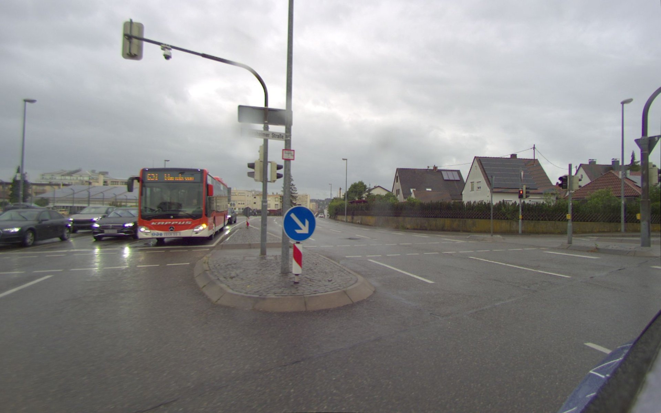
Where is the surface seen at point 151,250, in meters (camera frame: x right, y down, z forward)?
(-5.80, 1.54, 11.37)

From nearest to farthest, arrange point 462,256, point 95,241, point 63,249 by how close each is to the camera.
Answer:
point 462,256, point 63,249, point 95,241

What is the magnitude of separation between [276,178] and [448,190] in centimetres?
4661

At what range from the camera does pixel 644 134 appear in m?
12.5

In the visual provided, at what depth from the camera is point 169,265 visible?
27.8 ft

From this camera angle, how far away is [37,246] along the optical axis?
12989 millimetres

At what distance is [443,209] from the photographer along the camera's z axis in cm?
2629

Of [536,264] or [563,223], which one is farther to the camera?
[563,223]

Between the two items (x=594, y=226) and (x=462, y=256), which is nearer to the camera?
(x=462, y=256)

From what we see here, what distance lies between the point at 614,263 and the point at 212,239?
46.3 feet

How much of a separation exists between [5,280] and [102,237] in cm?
1028

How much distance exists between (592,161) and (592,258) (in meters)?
65.5

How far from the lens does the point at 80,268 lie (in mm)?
7999

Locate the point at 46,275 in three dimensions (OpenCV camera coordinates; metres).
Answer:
(-5.83, 1.47, 7.14)

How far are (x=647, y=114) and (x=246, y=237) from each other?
15803mm

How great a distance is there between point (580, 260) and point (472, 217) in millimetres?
16162

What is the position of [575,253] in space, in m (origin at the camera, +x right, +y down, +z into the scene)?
(7.61, 1.48, 10.41)

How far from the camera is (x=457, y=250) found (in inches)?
451

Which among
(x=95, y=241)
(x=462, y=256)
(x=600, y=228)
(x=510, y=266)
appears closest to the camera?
(x=510, y=266)

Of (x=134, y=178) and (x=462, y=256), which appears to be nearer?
(x=462, y=256)

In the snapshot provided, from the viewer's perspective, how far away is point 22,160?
22.1 metres

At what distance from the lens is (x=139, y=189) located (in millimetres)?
12813

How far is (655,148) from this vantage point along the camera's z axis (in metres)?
12.3
